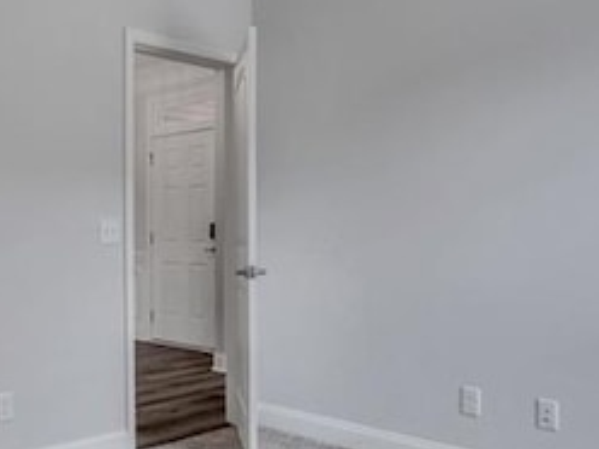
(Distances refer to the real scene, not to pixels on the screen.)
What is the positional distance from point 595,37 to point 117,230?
2.14 m

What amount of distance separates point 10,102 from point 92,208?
65 cm

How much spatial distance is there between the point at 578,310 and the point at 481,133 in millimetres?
832

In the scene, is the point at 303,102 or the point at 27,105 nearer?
the point at 27,105

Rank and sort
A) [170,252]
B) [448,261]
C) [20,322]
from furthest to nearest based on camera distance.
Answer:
1. [170,252]
2. [448,261]
3. [20,322]

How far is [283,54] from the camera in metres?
4.16

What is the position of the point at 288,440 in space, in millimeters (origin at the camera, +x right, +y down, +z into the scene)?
(-81, 1134, 3926)

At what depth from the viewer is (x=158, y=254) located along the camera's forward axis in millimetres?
6814

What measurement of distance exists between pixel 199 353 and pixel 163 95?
2413 millimetres

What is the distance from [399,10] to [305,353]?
180cm

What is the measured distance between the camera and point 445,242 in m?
3.60

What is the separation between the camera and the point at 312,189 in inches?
159

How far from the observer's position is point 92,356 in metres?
3.34

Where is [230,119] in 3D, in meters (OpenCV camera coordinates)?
(-0.41, -0.60, 4.23)

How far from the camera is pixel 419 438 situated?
365cm

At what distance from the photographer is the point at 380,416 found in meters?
3.77

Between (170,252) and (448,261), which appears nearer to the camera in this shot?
(448,261)

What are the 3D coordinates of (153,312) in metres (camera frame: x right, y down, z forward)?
(-1.40, 0.84, 6.83)

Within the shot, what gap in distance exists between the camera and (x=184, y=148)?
6.65 metres

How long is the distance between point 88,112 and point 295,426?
201 centimetres

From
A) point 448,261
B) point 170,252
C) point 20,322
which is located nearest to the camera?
point 20,322

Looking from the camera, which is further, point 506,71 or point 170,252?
point 170,252

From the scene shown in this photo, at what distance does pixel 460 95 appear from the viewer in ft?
11.7
